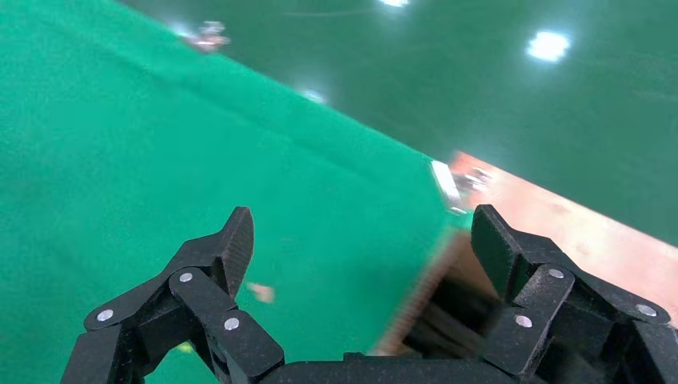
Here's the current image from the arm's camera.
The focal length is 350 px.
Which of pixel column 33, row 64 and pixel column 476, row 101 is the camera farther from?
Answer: pixel column 33, row 64
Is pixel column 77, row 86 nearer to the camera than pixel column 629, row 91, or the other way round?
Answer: pixel column 629, row 91
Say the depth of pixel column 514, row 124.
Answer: 466 mm
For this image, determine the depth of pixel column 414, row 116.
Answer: 497 mm
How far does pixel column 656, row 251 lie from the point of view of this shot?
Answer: 390 mm
